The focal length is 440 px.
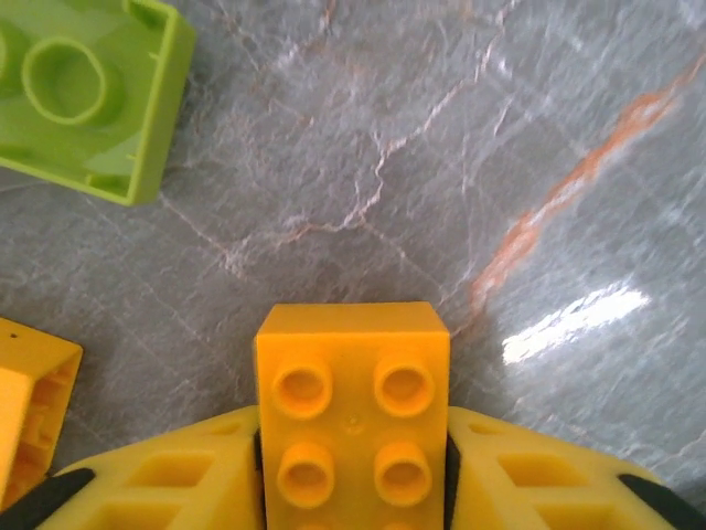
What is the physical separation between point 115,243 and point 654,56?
4.30 inches

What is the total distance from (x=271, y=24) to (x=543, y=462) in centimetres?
8.9

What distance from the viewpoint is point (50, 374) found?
84 mm

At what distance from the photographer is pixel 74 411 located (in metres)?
0.09

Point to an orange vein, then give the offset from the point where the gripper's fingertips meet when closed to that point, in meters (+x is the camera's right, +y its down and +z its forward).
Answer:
(586,171), offset (0.045, -0.053, -0.010)

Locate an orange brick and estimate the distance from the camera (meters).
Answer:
(353,380), 0.071 meters

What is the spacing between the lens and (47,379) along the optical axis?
85mm

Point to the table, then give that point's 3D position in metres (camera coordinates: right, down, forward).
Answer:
[441, 167], at (0.018, -0.019, 0.084)

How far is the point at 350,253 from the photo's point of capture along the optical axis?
0.09 m

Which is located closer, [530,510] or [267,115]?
[530,510]

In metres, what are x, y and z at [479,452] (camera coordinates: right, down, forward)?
(0.021, 0.030, 0.069)

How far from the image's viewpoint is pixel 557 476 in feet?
0.22

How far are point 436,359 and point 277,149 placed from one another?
0.158 ft

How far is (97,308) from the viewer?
0.292 feet

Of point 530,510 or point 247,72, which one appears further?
point 247,72

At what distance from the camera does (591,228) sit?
8.6 cm

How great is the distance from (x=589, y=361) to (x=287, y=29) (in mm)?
90

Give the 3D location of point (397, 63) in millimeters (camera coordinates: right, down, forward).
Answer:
(9, -38, 80)

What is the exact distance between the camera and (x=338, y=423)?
2.82 inches
